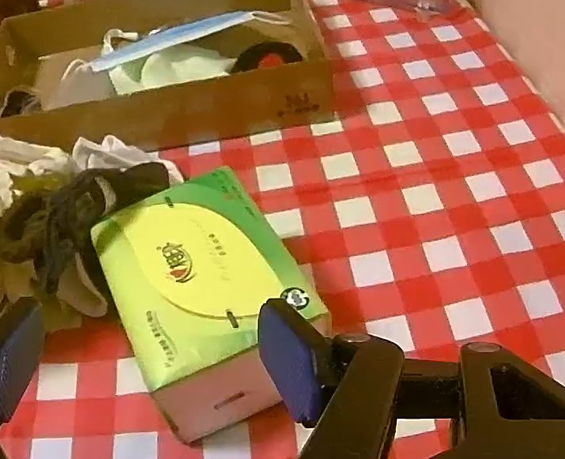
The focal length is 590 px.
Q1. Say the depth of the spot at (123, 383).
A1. 36.3 centimetres

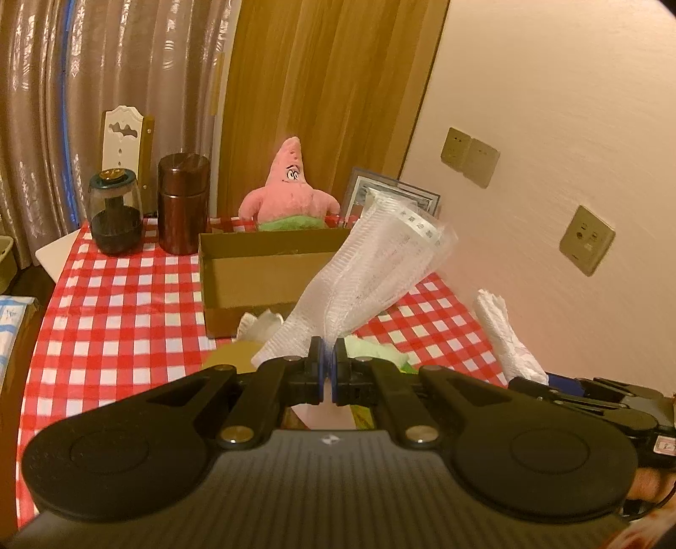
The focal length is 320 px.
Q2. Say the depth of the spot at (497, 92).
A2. 52.3 centimetres

